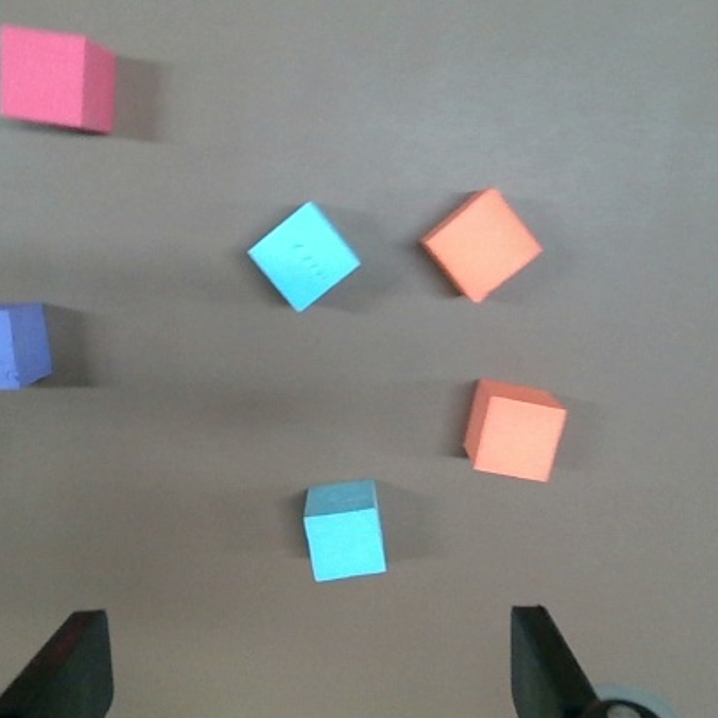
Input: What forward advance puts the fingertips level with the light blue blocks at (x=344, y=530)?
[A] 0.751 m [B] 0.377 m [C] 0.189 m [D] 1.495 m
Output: B
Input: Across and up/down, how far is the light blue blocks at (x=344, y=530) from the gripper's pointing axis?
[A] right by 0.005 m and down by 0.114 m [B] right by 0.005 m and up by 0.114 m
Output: A
